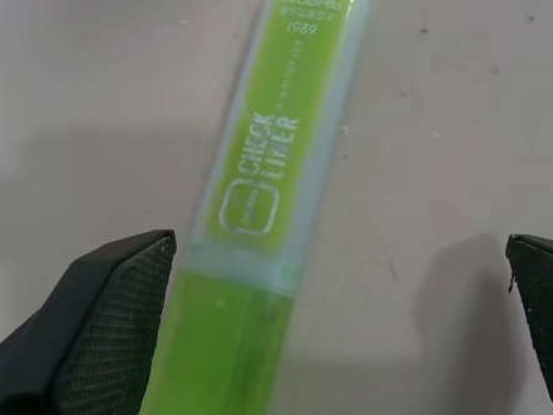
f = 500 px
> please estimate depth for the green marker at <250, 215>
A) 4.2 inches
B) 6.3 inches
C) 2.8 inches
A)
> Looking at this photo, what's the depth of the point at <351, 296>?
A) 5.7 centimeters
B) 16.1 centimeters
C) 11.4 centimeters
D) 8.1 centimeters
C)
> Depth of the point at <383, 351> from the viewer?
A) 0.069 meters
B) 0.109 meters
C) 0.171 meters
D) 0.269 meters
B)
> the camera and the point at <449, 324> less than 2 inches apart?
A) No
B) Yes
A)
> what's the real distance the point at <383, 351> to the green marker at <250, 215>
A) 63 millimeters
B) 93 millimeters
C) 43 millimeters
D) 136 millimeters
C)
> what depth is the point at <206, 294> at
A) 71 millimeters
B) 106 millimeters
B)
